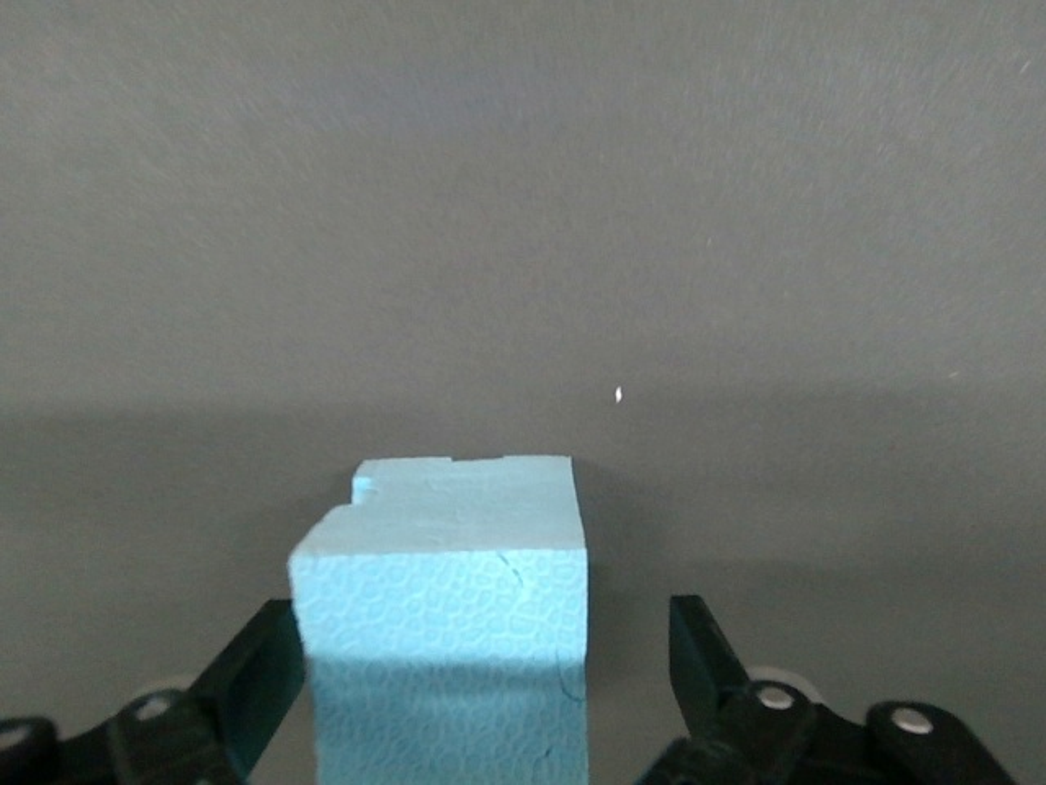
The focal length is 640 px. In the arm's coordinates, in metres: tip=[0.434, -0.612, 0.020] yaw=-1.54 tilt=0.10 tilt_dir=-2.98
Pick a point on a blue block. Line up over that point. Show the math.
Blue block: pixel (443, 628)
Going straight down, the gripper lands at: (488, 639)
Gap right in the picture ≈ -0.007 m
Gap up in the picture ≈ 0.022 m
Picture right, in the arm's axes = (cos(yaw), sin(yaw)) = (cos(-1.54), sin(-1.54)) = (0.031, -1.000)
Picture up, in the arm's axes = (-sin(yaw), cos(yaw)) = (1.000, 0.031)
Move = gap right * picture right + gap up * picture up = -0.007 * (0.031, -1.000) + 0.022 * (1.000, 0.031) = (0.022, 0.008) m
Target = tip + move = (0.434, -0.612) + (0.022, 0.008) = (0.456, -0.604) m
Length of the move = sqrt(0.022^2 + 0.008^2) = 0.023 m
Already lined up (within 0.02 m)? 0.023 >= 0.02, so no
